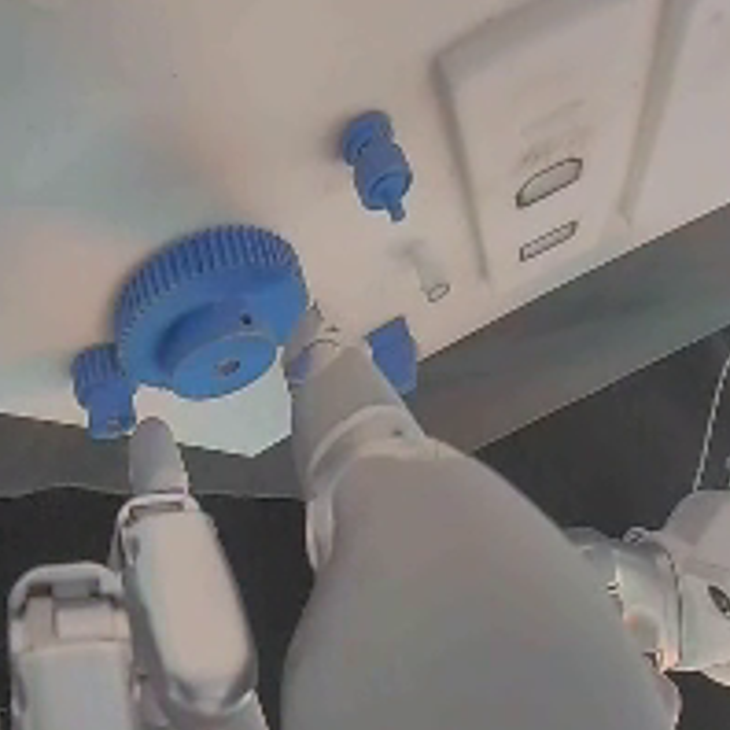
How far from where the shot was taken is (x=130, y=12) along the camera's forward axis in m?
0.08

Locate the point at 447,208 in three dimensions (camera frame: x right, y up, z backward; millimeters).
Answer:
(29, 43, -171)

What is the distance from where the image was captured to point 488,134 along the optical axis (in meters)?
0.13

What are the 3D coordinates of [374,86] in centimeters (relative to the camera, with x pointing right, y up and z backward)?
(0.3, 5.4, -11.6)

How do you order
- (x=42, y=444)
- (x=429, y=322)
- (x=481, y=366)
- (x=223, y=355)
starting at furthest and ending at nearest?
(x=481, y=366), (x=429, y=322), (x=42, y=444), (x=223, y=355)

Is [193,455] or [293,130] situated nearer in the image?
[293,130]

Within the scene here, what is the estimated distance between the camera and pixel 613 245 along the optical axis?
23.9 cm

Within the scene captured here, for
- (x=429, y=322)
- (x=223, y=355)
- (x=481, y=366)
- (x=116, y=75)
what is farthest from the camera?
(x=481, y=366)

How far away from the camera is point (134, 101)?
9.1 centimetres

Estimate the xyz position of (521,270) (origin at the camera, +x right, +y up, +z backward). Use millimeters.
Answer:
(67, 34, -213)

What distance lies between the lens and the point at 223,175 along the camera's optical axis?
0.391 feet

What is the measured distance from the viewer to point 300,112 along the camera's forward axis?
0.11 metres

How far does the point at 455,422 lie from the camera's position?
0.46 metres

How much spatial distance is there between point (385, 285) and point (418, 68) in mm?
91

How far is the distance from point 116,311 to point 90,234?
3.2 cm

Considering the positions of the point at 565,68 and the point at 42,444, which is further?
the point at 42,444

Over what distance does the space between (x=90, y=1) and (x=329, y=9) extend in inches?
1.77

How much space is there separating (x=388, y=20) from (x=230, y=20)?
3.4cm

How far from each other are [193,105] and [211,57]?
0.41 inches

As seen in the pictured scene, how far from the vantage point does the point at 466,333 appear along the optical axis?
281 mm

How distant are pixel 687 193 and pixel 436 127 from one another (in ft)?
0.47

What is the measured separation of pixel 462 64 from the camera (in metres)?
0.11
